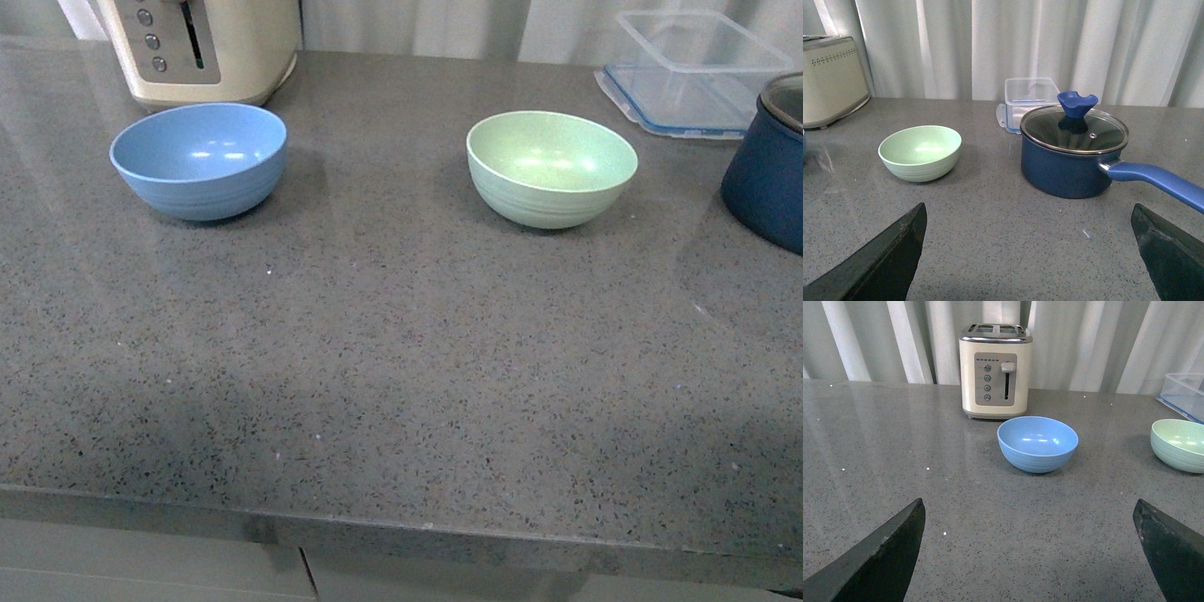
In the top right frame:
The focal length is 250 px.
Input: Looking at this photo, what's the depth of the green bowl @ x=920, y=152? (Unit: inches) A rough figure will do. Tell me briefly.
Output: The green bowl @ x=920, y=152 is at a depth of 19 inches.
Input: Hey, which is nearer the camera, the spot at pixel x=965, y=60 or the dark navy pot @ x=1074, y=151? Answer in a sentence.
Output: Of the dark navy pot @ x=1074, y=151 and the spot at pixel x=965, y=60, the one nearer the lens is the dark navy pot @ x=1074, y=151.
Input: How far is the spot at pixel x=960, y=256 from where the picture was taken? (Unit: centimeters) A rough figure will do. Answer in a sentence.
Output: Looking through the camera, the spot at pixel x=960, y=256 is about 30 centimeters away.
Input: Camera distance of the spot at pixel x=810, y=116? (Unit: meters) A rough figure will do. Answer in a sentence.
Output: The range from the camera to the spot at pixel x=810, y=116 is 0.56 meters.
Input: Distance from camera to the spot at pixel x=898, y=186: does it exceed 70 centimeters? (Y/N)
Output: N
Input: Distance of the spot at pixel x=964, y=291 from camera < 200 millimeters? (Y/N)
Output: N
